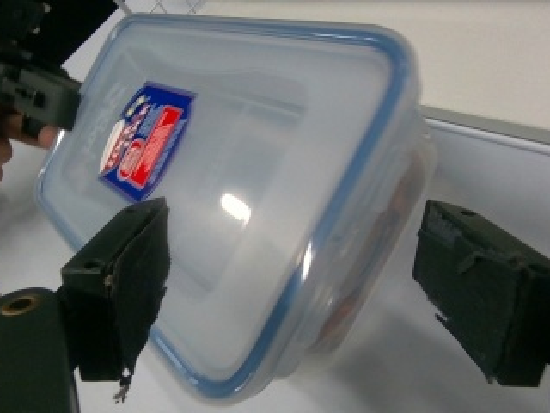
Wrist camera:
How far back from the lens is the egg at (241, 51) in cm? Egg not found
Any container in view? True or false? True
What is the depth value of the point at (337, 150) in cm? 11.7
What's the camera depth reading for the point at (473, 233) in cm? 8.5
